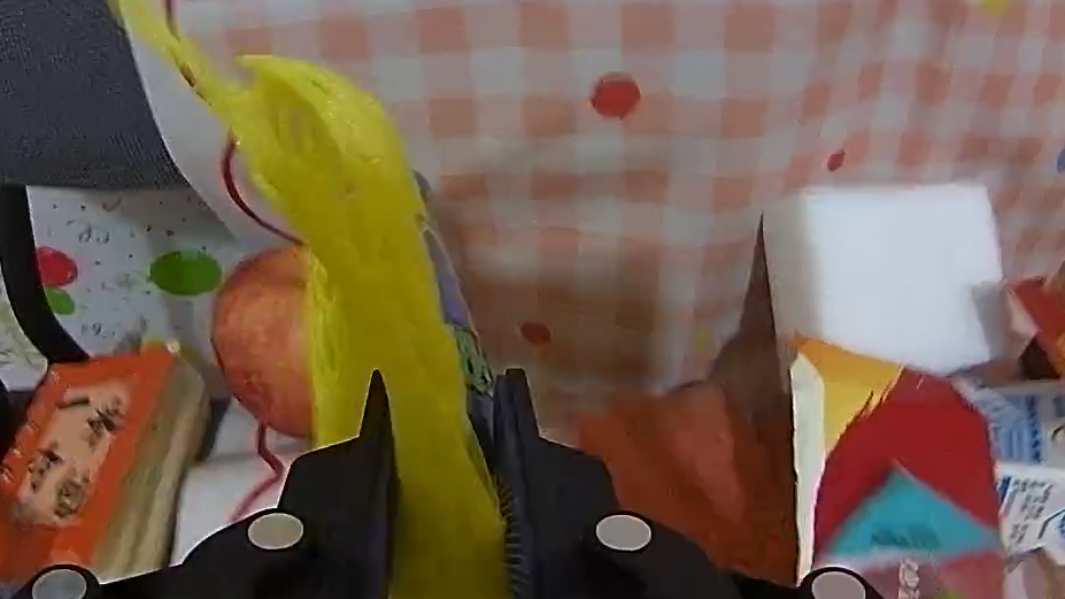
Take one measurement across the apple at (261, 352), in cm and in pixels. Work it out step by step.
Real span ≈ 6.2 cm
Edges: (259, 253), (263, 421)
Span in pixels = √((263 - 259)² + (421 - 253)²) = 168 px
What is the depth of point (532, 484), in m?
0.088
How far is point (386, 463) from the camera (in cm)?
9.4
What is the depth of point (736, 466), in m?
0.206
